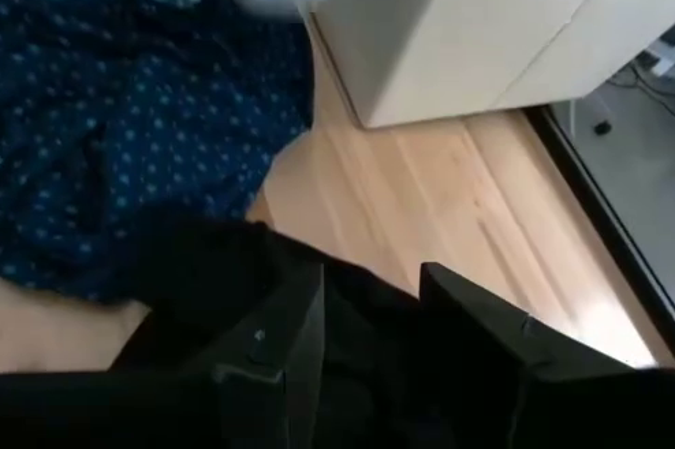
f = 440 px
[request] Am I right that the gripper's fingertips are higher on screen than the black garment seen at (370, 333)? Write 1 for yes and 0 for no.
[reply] 1
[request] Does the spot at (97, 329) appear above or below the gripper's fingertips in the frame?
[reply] below
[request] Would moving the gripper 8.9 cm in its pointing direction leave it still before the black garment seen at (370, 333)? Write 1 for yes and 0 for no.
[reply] 1
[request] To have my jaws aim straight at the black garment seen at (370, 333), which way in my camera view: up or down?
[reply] down
